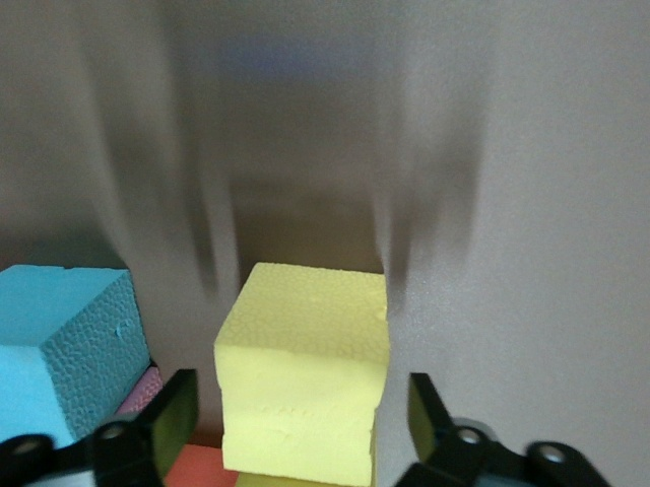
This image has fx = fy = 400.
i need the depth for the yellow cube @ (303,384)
12.9 centimeters
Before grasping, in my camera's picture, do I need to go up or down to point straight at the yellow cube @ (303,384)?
up
